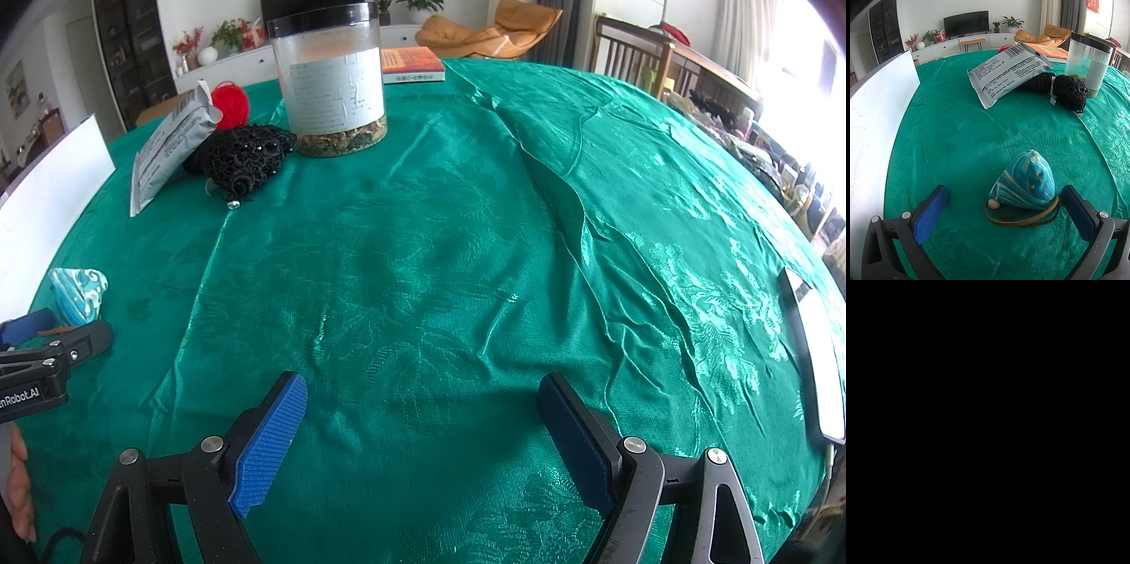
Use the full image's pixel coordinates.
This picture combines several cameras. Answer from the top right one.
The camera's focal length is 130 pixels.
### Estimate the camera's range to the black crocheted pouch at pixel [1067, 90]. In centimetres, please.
roughly 15.3 cm

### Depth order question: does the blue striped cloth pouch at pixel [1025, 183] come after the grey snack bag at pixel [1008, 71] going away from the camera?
no

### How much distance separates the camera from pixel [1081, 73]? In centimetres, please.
roughly 17.2 cm

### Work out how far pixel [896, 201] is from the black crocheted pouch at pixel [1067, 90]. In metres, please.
roughly 0.253 m

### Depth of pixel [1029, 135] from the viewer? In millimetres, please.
roughly 147 mm

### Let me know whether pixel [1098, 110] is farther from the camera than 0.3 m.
no

